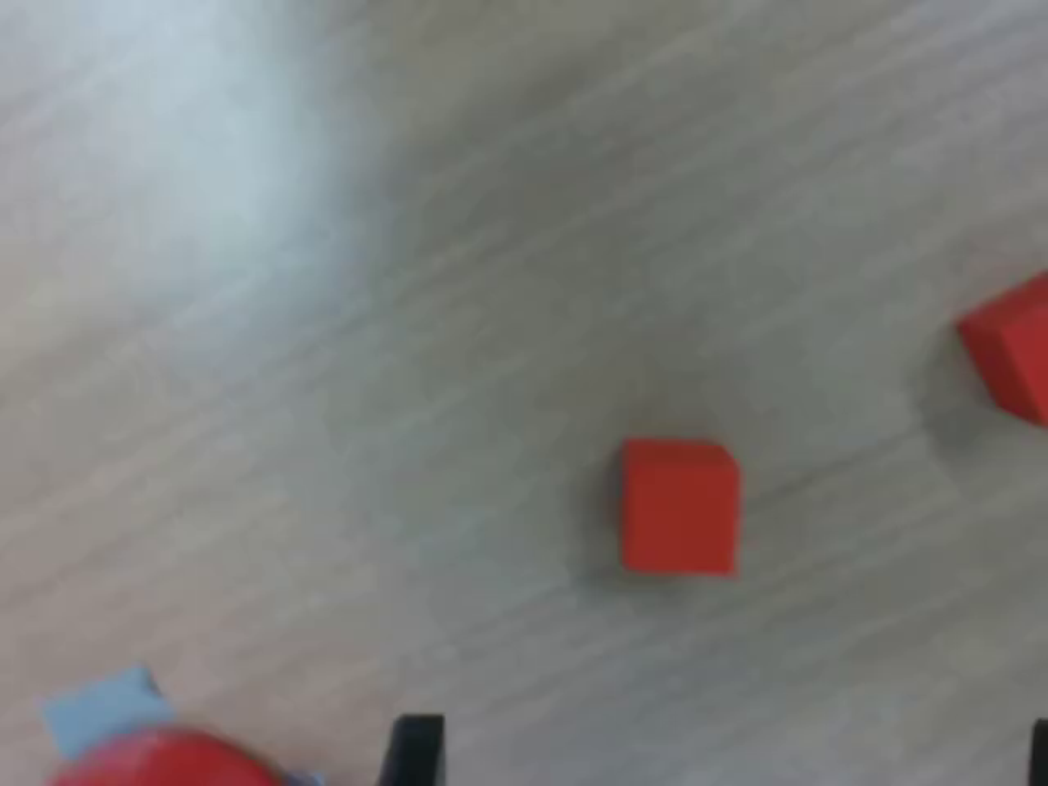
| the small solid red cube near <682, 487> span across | 2.6cm |
